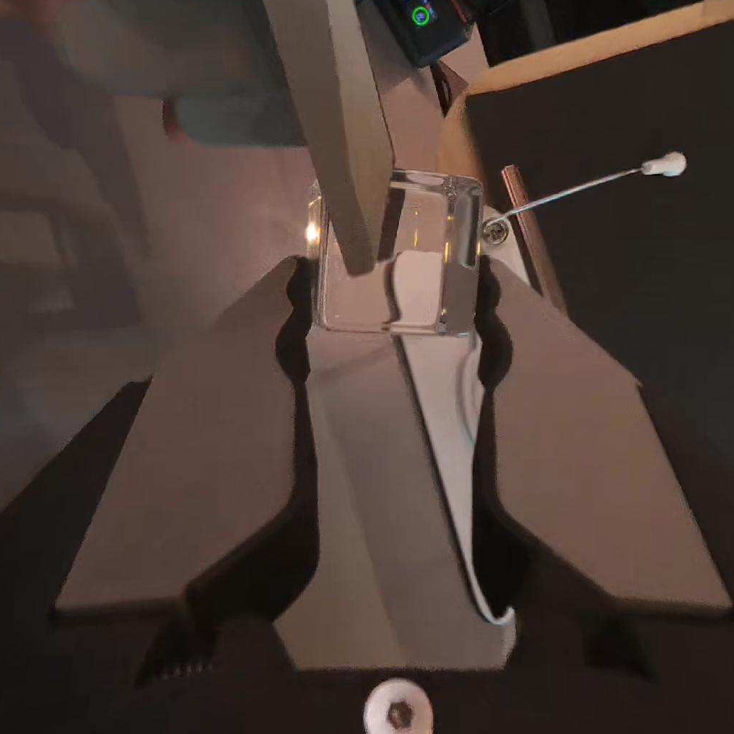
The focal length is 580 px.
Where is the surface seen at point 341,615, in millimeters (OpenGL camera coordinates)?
(-10, -99, -247)

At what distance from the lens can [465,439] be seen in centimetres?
36.1

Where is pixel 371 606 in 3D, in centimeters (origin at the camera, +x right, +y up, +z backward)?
(0.3, -10.2, -26.3)

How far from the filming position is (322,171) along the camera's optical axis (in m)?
0.113

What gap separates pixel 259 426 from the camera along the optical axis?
86 millimetres

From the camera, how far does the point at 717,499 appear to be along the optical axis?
2.90 inches

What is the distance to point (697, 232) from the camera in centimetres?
24.7

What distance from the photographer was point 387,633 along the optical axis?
26.8 centimetres

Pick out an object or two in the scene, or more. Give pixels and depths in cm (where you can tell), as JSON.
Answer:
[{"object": "white-tipped rod", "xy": [588, 183], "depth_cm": 23.1}, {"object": "clear cube", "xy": [424, 284]}]

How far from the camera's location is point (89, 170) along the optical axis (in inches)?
7.85

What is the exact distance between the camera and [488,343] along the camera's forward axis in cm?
10.5

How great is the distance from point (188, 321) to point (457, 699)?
188 mm
